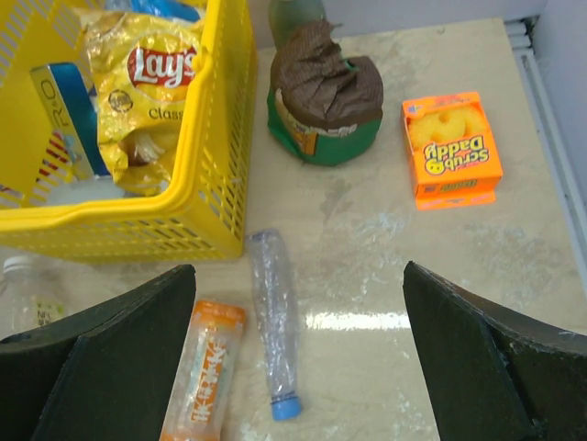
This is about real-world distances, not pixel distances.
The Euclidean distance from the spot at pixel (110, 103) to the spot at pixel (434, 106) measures 406 mm.
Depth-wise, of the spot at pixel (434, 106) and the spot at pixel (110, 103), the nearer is the spot at pixel (110, 103).
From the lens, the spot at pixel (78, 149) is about 505 mm away.
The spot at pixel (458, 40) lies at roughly 587 mm from the camera.
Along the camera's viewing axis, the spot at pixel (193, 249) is 442 mm out.
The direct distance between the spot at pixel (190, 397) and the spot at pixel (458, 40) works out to 649 mm.
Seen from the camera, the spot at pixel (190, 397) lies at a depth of 387 mm.
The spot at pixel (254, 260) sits 494 mm from the camera.
